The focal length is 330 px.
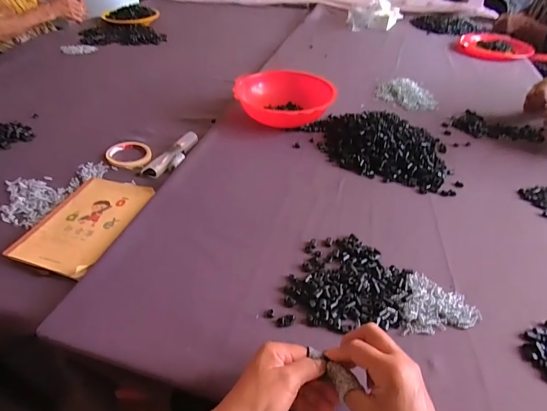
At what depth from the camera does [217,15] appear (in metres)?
1.64

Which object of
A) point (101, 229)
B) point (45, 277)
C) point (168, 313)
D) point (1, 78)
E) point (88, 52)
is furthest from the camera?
point (88, 52)

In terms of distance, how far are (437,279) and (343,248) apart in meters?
0.15

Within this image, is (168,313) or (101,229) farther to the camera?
(101,229)

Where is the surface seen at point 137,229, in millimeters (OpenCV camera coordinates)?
(-225, 40, 542)

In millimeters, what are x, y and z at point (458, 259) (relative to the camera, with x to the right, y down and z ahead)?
(299, 88, 536)

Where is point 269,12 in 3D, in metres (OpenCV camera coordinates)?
(-0.024, -0.993, 1.728)

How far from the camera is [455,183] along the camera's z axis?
0.69 meters

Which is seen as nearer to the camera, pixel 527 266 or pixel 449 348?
pixel 449 348

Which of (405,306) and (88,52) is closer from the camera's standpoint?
(405,306)

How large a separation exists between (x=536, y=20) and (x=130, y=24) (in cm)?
187.9

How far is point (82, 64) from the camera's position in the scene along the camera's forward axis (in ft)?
3.93

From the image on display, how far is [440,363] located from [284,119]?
567 millimetres

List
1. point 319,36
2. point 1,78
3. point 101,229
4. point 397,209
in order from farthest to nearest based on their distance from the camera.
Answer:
point 319,36, point 1,78, point 397,209, point 101,229

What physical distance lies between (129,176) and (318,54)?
92.5cm

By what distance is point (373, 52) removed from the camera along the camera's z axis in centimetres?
132.5

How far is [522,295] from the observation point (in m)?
0.50

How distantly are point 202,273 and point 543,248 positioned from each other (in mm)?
580

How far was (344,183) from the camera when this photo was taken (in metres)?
0.67

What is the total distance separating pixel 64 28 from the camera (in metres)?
1.50

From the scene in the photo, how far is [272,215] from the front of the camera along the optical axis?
0.58 metres

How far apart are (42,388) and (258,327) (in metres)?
0.60

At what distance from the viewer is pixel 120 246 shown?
51.7 cm
